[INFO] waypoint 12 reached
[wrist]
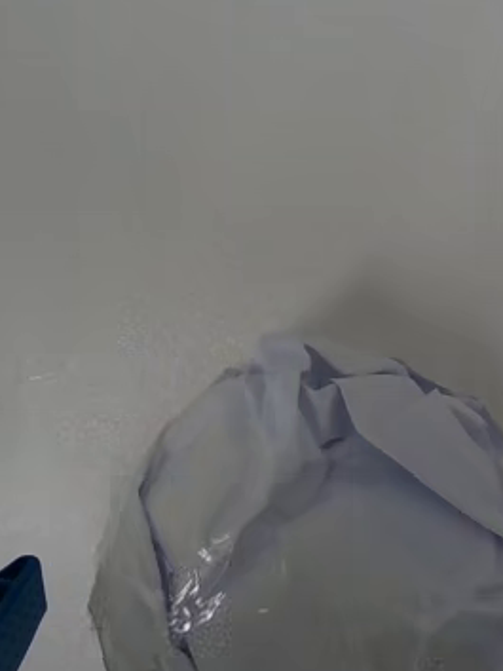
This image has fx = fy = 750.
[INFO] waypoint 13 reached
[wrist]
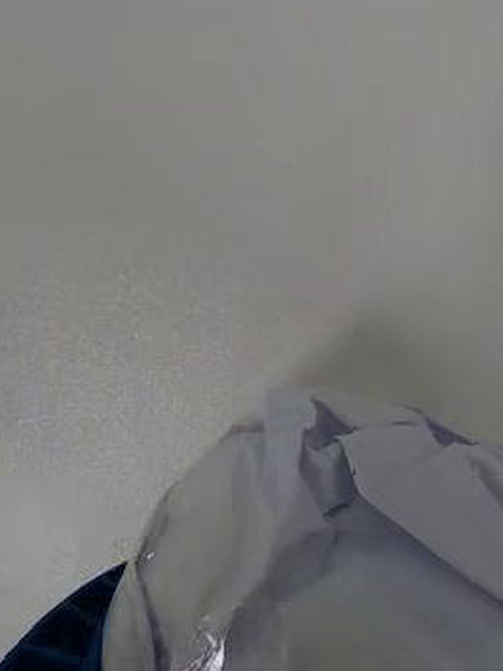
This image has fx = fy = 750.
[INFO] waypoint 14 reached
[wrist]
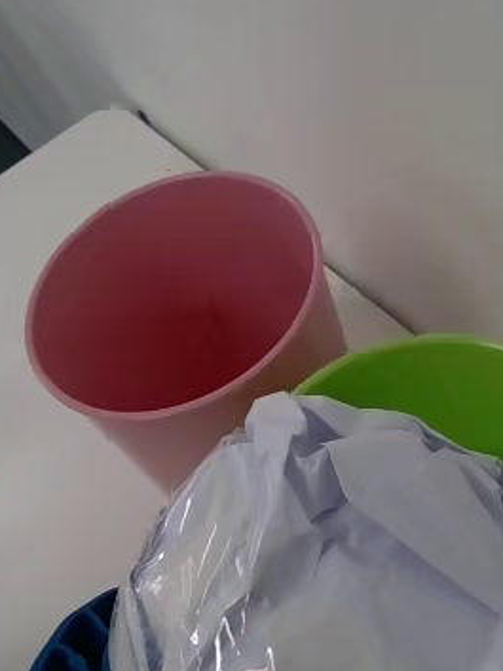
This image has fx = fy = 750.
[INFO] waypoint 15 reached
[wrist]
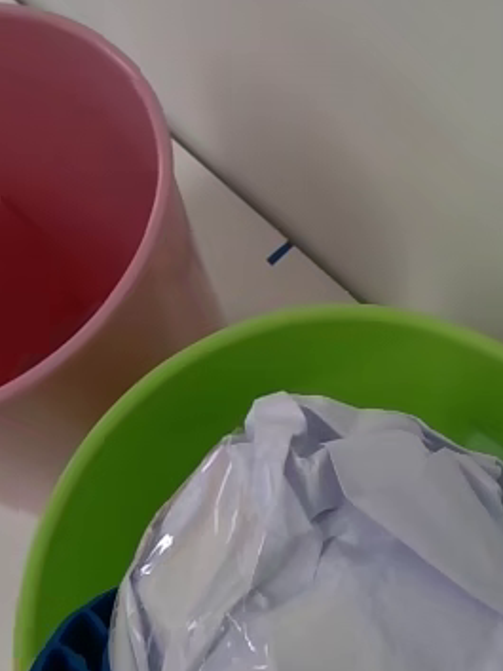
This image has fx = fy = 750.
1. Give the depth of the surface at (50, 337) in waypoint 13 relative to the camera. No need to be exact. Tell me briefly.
About 16 cm.
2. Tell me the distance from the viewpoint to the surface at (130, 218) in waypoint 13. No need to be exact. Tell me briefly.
16 cm from the camera.
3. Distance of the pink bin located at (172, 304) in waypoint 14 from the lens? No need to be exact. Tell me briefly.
Approximately 52 cm.
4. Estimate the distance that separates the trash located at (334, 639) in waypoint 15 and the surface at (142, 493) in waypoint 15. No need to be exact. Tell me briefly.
Looks like 16 cm.
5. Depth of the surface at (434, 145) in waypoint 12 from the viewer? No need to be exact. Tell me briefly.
Somewhere near 16 cm.
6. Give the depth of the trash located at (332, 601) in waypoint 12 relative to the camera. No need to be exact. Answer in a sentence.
I'd estimate 10 cm.
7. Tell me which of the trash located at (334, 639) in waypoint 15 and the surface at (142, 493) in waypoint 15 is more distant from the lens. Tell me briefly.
the surface at (142, 493) in waypoint 15
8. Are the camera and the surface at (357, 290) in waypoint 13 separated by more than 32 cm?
no
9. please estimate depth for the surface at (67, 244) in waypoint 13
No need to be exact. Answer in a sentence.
The depth is 16 cm.
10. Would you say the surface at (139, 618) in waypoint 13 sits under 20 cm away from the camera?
yes
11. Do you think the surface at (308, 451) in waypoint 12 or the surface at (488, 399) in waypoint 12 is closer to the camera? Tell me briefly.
Looks like the surface at (308, 451) in waypoint 12.
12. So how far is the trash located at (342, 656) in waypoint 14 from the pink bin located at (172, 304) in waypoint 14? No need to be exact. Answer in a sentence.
My estimate is 44 cm.
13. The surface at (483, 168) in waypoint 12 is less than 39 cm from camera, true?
yes
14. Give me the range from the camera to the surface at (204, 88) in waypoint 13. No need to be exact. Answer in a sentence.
I'd say 15 cm.
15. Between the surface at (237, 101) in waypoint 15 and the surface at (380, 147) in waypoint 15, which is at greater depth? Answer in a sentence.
It would be the surface at (237, 101) in waypoint 15.
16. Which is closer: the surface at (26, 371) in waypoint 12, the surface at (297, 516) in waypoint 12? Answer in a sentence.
The surface at (297, 516) in waypoint 12 is closer.
